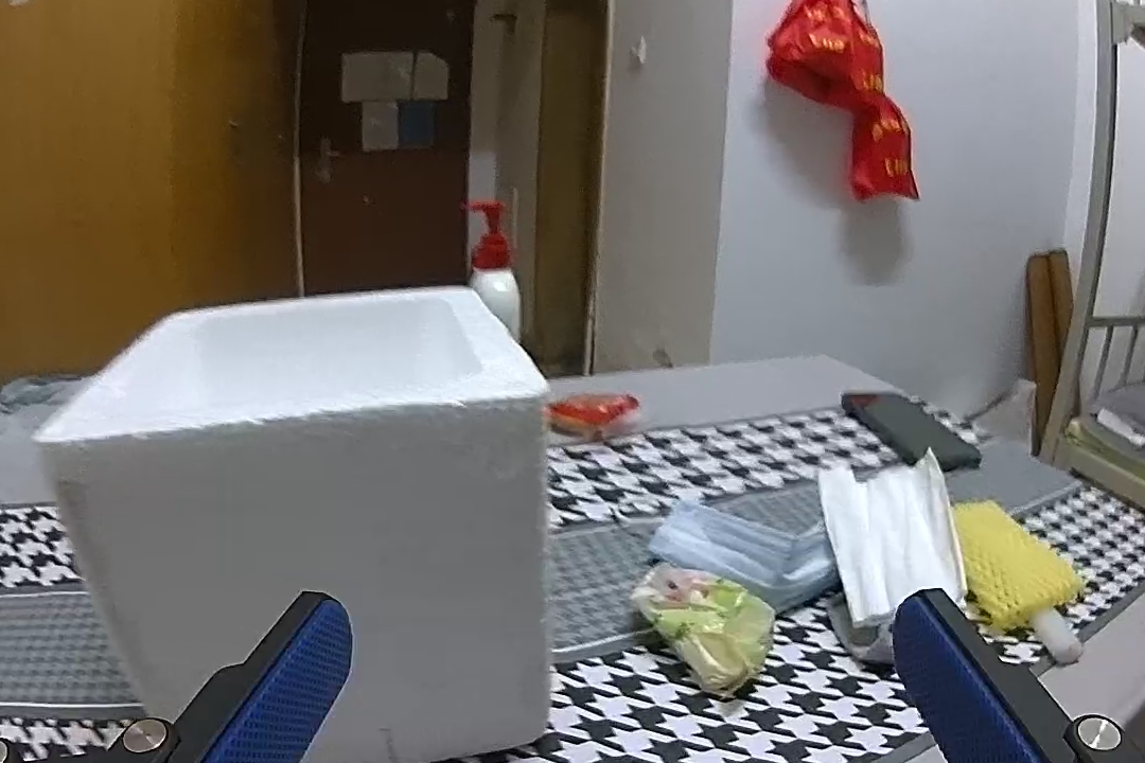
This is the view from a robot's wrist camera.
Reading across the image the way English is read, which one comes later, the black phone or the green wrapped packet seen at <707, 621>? the black phone
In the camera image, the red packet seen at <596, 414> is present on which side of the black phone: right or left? left
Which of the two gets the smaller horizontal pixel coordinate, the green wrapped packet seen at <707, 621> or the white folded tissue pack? the green wrapped packet
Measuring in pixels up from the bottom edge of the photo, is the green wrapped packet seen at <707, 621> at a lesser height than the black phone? yes
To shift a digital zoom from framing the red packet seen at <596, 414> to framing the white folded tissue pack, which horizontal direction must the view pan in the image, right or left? right
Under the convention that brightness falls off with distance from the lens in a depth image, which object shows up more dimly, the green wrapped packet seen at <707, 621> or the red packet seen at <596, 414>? the red packet
